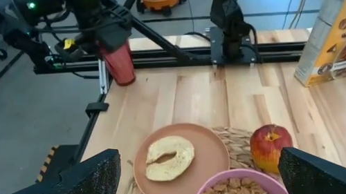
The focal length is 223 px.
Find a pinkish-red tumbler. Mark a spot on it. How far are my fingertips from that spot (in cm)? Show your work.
Where the fingertips would meet: pixel (203, 152), depth ≈ 10.9 cm
Pinkish-red tumbler: pixel (120, 64), depth ≈ 59.7 cm
Ahead = object depth - fingertip depth = 59.7 - 10.9 = 48.8 cm
Right of the fingertips ≈ -17.4 cm
Down from the fingertips ≈ -15.6 cm
Straight-line distance = √(ahead² + right² + down²) = √(48.8² + (-17.4)² + (-15.6)²) = 54.1 cm
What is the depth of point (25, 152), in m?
1.63
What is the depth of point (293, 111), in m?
0.53
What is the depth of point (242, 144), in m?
0.47
